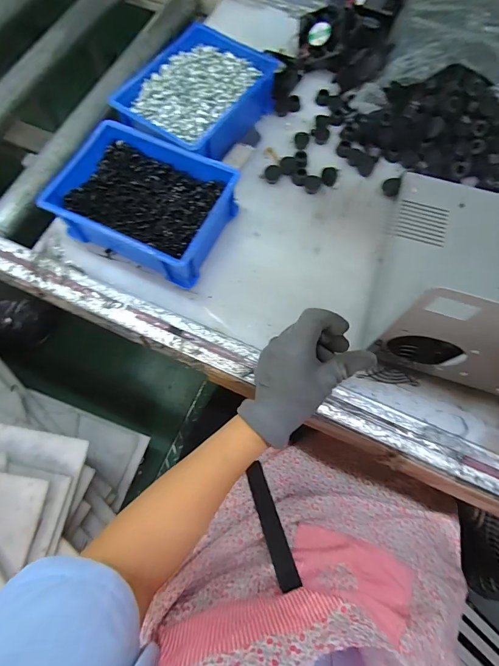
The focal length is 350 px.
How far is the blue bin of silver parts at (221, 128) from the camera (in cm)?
48.3
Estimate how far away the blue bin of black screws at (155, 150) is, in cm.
42.8
